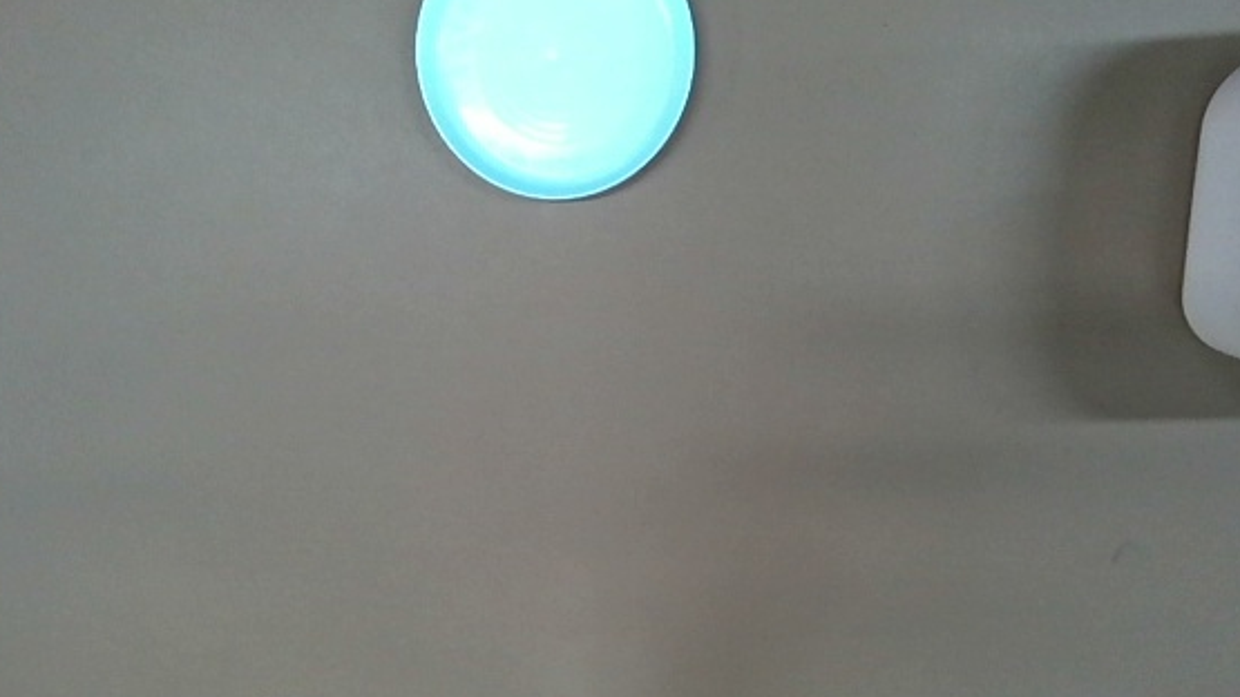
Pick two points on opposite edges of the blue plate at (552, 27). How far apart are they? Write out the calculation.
Physical span ≈ 18.4 cm
Edge pixels: (416, 49), (693, 49)
Span in pixels = 693 - 416 = 277 px
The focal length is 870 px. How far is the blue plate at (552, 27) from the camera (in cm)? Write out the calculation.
Distance = focal length · physical span / span in pixels = 870 · 18.4 / 277 = 57.8 cm
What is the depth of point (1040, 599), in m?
0.663
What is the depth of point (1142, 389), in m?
0.620
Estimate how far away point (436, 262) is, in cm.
62.3
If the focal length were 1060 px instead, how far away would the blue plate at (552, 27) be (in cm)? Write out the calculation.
Distance = focal length · physical span / span in pixels = 1060 · 18.4 / 277 = 70.4 cm
